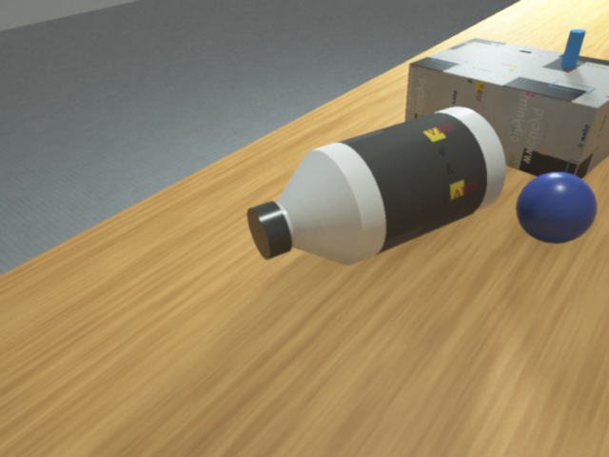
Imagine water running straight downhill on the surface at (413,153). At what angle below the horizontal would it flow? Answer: Around 31 degrees.
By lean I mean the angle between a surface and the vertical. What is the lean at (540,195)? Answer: Around 40 degrees.
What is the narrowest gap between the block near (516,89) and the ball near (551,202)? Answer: Around 46 millimeters.
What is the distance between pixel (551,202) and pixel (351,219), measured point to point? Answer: Around 118 millimeters.
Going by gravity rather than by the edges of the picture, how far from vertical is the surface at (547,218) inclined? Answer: Around 13 degrees.
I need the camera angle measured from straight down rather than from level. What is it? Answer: Around 53 degrees.
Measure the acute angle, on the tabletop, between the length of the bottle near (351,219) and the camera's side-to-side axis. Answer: Around 28 degrees.
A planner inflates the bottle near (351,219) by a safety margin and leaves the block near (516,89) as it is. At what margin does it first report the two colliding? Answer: Around 66 millimeters.
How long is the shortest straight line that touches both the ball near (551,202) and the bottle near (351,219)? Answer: Around 11 millimeters.
